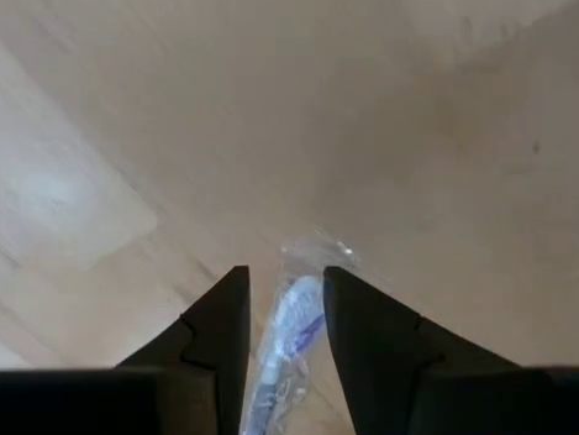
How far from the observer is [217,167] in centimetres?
11.9

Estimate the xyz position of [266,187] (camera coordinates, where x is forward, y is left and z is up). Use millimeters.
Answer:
(122, 7, 9)

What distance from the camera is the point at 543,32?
96mm

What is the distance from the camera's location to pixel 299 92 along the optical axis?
0.11m

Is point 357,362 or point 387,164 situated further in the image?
point 387,164

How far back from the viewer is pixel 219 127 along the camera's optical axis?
0.11 meters

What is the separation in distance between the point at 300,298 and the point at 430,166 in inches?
2.51

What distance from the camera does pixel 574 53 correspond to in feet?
0.32

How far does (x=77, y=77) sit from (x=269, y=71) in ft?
0.18

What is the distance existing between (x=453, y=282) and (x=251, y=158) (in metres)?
0.08

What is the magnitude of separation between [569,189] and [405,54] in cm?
6.1

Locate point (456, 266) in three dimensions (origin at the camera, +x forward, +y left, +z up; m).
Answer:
(0.134, -0.053, -0.016)

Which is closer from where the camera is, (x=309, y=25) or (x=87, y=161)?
(x=309, y=25)

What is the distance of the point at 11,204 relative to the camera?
13.1 centimetres

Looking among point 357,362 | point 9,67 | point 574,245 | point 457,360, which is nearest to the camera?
point 457,360

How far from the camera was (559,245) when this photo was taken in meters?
0.13

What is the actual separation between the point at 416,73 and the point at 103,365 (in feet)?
0.57

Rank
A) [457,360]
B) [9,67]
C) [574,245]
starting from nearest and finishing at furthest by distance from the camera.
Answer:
[457,360] < [9,67] < [574,245]

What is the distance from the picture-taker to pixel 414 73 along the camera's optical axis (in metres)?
0.10

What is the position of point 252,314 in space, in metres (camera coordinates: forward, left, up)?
(0.153, 0.014, -0.037)

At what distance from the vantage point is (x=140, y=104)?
0.357 feet

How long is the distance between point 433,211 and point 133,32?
98 millimetres

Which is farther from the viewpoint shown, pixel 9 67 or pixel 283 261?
pixel 283 261
